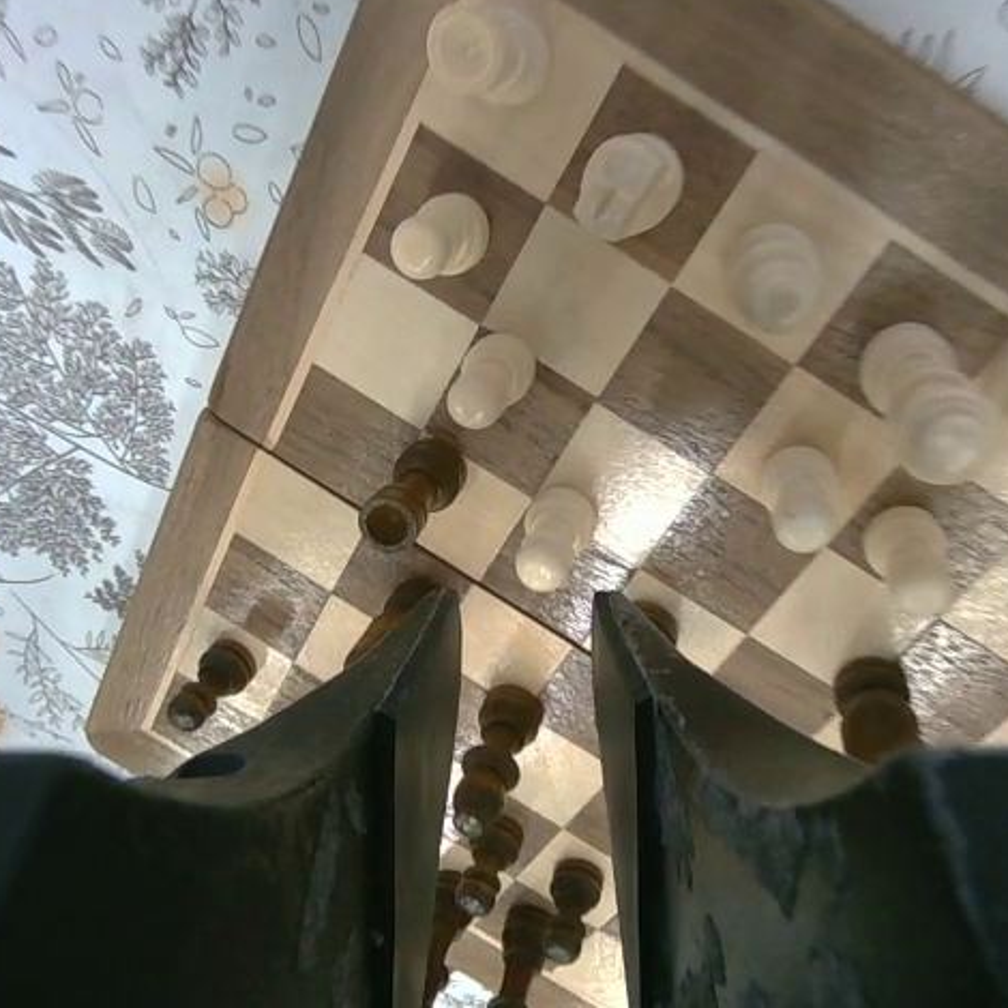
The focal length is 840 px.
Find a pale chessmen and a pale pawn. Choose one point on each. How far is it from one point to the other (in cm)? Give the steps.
Pale chessmen: at (942, 423), depth ≈ 12.7 cm
Pale pawn: at (442, 241), depth ≈ 15.6 cm
Offset across the image ≈ 8.7 cm
Depth offset = 15.6 - 12.7 = 2.9 cm
Straight-line distance = sqrt(offset across the image^2 + depth offset^2) = sqrt(8.7^2 + 2.9^2) = 9.2 cm
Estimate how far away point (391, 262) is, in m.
0.185
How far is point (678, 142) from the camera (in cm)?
16.2
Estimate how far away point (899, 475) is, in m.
0.179
